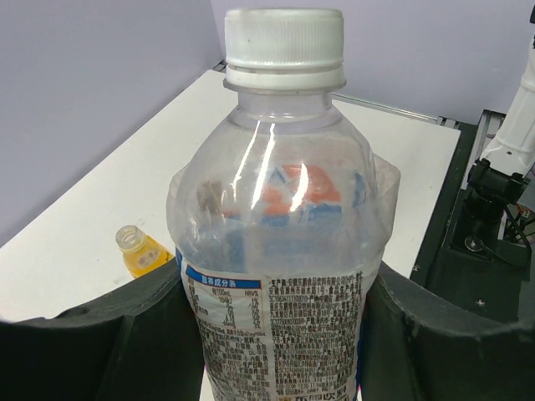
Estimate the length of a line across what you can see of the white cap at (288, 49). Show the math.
Real size: about 2.8 cm
Edge pixels: (226, 49), (342, 49)
Size in the image = 342 - 226 = 116 px
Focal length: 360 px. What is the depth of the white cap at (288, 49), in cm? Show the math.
Depth = focal length * real size / size in the image = 360 * 2.8 / 116 = 8.7 cm
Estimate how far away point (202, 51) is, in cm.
99.6
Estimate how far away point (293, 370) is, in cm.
10.0
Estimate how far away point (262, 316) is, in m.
0.091
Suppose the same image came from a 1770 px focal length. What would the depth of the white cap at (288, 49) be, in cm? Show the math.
Depth = focal length * real size / size in the image = 1770 * 2.8 / 116 = 42.7 cm
